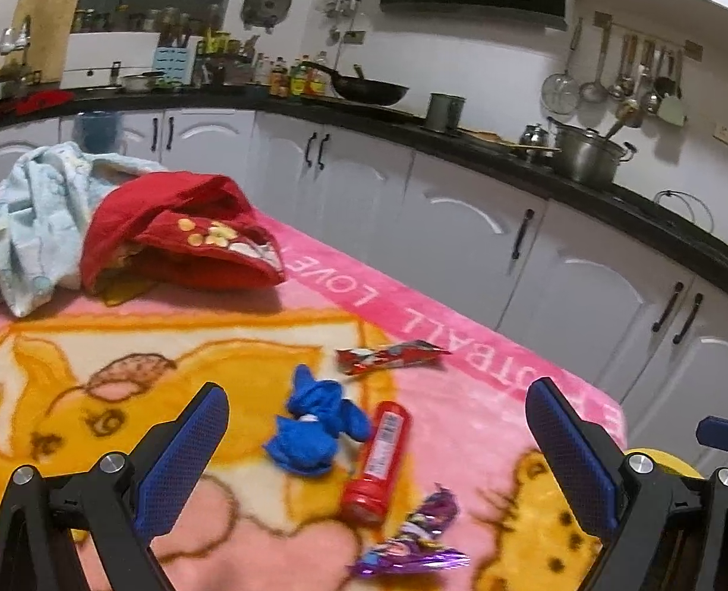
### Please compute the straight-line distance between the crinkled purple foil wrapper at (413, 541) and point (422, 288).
They're about 35.4 in apart.

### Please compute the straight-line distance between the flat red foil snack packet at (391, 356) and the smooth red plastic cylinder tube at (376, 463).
They're about 5.2 in apart.

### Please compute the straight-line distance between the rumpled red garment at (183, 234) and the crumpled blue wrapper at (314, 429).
They're about 8.6 in apart.

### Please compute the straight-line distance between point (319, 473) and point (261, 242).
They're about 9.8 in apart.

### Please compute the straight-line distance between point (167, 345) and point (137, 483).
They're about 10.3 in apart.

